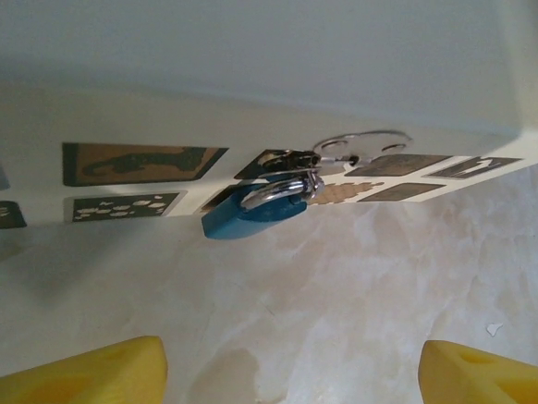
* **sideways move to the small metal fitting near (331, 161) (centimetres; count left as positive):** -1
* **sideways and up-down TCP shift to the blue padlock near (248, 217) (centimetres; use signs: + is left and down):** [1, -3]
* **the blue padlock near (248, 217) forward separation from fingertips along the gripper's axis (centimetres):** 2
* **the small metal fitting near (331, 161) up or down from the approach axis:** up
